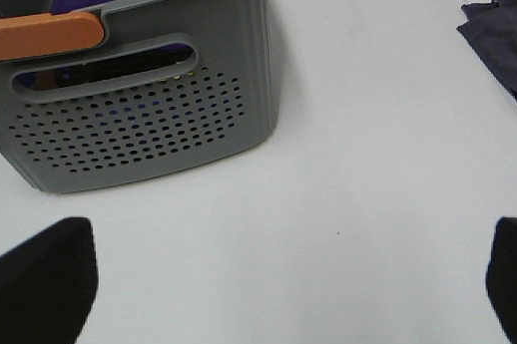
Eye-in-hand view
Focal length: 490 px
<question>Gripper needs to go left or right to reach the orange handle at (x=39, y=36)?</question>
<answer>left</answer>
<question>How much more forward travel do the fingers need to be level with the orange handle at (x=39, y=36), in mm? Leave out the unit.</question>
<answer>163</answer>
